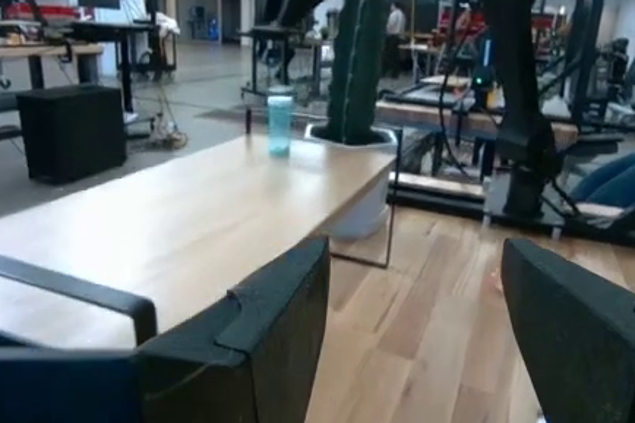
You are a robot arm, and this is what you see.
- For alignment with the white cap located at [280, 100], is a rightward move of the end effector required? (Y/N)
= N
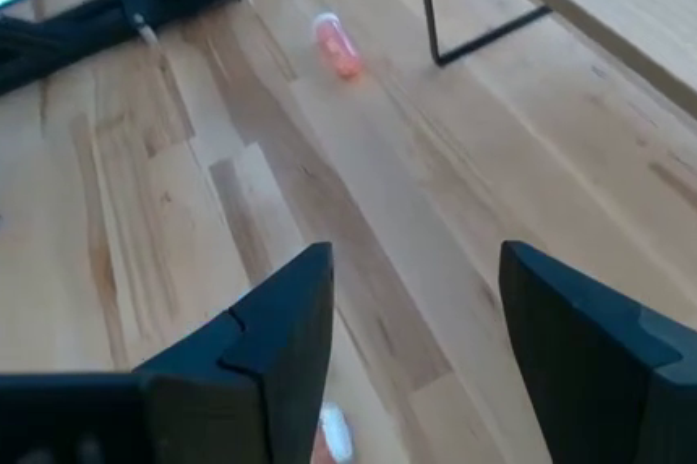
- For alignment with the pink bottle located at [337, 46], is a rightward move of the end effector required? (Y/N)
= N
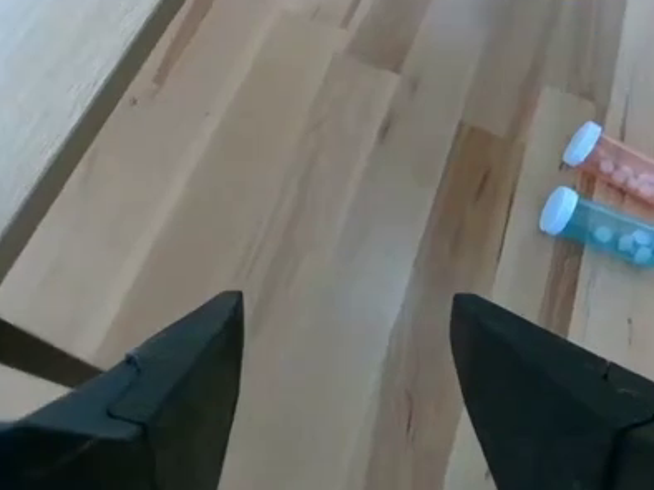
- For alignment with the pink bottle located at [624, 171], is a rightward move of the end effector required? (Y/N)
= Y
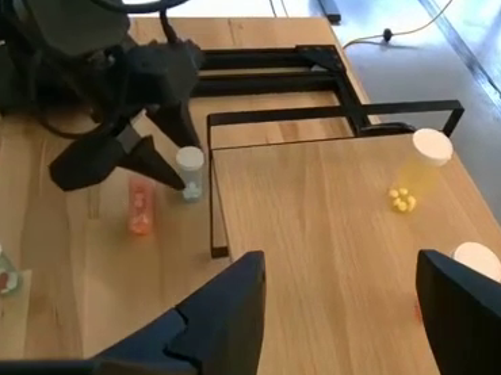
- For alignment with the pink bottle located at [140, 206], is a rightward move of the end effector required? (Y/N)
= N
